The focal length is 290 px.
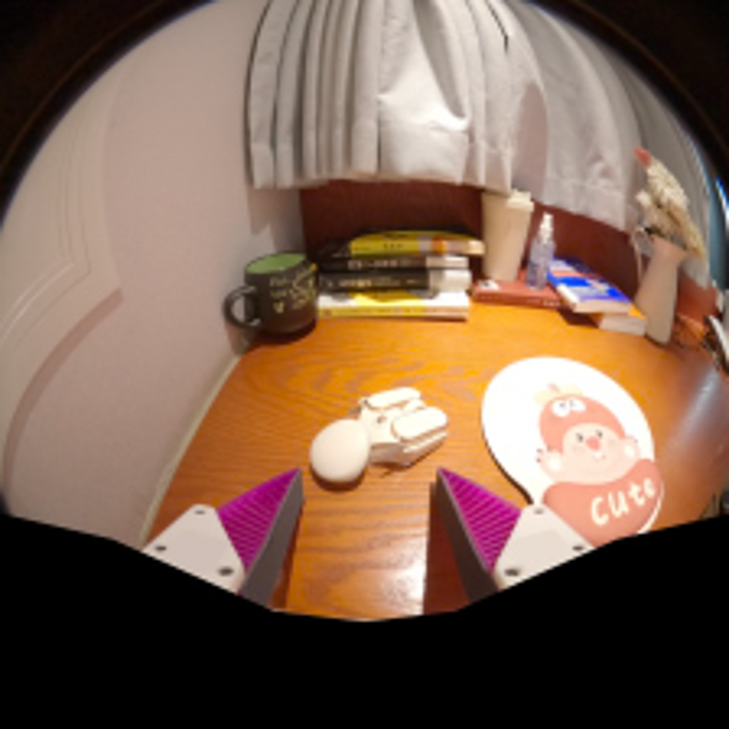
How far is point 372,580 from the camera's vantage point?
0.14 meters

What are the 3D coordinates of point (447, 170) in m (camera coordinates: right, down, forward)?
(0.094, -0.220, 0.260)

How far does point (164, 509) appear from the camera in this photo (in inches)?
6.87

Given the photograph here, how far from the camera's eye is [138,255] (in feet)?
0.53

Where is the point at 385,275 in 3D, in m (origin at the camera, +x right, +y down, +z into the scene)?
(0.030, -0.128, 0.399)

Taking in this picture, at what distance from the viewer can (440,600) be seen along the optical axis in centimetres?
12.6

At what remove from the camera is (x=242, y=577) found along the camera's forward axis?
0.06 m

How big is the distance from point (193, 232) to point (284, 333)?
0.628ft

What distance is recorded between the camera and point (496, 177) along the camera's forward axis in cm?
29.8

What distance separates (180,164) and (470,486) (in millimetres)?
350

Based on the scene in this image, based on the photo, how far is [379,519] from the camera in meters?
0.18

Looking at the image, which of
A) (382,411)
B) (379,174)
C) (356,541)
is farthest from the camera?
(379,174)

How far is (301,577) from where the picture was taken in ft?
0.47

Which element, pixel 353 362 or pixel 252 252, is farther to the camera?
pixel 252 252

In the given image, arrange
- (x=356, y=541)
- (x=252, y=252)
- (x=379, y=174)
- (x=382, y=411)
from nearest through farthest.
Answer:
(x=356, y=541) < (x=382, y=411) < (x=379, y=174) < (x=252, y=252)

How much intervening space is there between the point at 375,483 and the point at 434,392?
115 mm

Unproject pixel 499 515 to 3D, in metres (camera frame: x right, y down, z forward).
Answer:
(0.056, 0.064, 0.097)

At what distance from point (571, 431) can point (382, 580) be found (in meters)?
0.21

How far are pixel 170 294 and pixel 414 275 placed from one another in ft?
1.04

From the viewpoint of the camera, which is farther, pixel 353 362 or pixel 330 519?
pixel 353 362

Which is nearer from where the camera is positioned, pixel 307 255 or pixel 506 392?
pixel 506 392

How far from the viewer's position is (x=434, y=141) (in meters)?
0.24

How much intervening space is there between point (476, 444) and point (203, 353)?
0.29m
